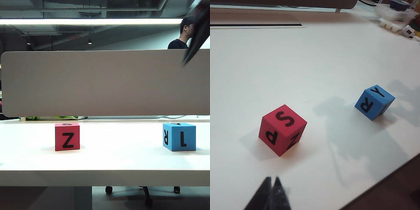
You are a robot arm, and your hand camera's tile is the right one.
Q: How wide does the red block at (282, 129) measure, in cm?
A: 7.2 cm
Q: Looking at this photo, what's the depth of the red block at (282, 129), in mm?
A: 300 mm
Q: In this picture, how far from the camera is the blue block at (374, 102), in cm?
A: 42.6 cm
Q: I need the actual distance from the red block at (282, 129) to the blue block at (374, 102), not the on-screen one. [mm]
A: 233 mm
